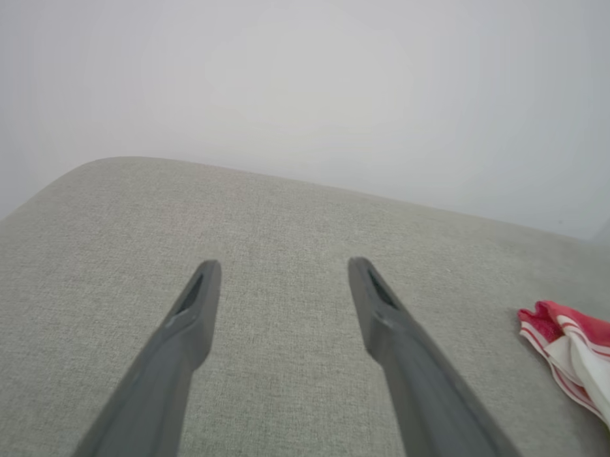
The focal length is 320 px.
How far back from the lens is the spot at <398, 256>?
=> 33.8 cm
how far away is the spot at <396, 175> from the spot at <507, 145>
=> 21.1 cm
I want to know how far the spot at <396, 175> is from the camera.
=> 64.8 cm
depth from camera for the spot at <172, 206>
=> 34.7 cm
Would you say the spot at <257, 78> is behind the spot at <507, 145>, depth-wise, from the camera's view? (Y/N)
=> N
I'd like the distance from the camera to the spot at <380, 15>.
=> 47.8 cm
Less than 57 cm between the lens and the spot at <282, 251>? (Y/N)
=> Y
